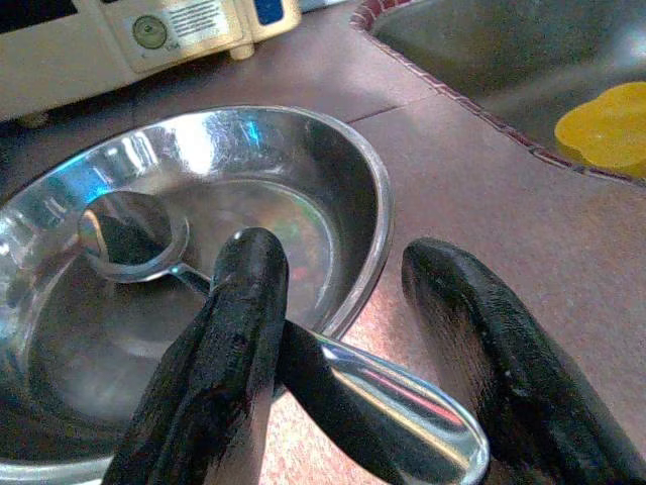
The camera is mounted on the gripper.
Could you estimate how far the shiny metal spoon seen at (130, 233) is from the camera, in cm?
The shiny metal spoon seen at (130, 233) sits 17.4 centimetres from the camera.
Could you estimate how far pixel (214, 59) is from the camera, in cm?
Pixel (214, 59) sits 31.5 centimetres from the camera.
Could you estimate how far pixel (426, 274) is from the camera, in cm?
Pixel (426, 274) sits 8.7 centimetres from the camera.
